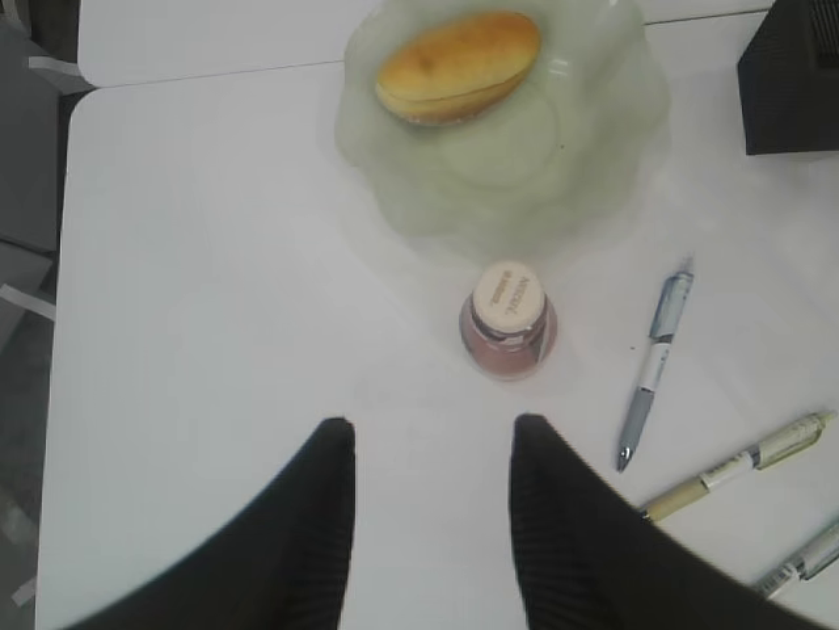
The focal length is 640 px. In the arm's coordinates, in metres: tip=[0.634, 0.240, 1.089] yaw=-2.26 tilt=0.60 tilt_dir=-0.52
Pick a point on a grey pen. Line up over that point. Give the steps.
Grey pen: at (677, 288)
Going straight down, the gripper lands at: (481, 445)
Gap right in the image ≈ 0.131 m
Gap up in the image ≈ 0.102 m
Image right, in the arm's axes = (cos(yaw), sin(yaw)) = (cos(-2.26), sin(-2.26)) = (-0.636, -0.772)
Image up, in the arm's axes = (-sin(yaw), cos(yaw)) = (0.772, -0.636)
Move = gap right · image right + gap up · image up = 0.131 · (-0.636, -0.772) + 0.102 · (0.772, -0.636) = (-0.005, -0.166) m
Goal = tip + move = (0.634, 0.240) + (-0.005, -0.166) = (0.629, 0.074) m
Distance to move = √((-0.005)² + (-0.166)²) = 0.166 m
Lined up before the move (within 0.02 m)? 0.166 ≥ 0.02, so no
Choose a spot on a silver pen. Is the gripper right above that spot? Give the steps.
Silver pen: at (819, 551)
Going straight down, the gripper lands at: (481, 445)
Gap right in the image ≈ 0.201 m
Gap up in the image ≈ -0.060 m
Image right, in the arm's axes = (cos(yaw), sin(yaw)) = (cos(-2.26), sin(-2.26)) = (-0.636, -0.772)
Image up, in the arm's axes = (-sin(yaw), cos(yaw)) = (0.772, -0.636)
Move = gap right · image right + gap up · image up = 0.201 · (-0.636, -0.772) + (-0.060) · (0.772, -0.636) = (-0.174, -0.117) m
Goal = tip + move = (0.634, 0.240) + (-0.174, -0.117) = (0.460, 0.123) m
Distance to move = √((-0.174)² + (-0.117)²) = 0.210 m
Lined up (within 0.02 m)? 0.210 ≥ 0.02, so no
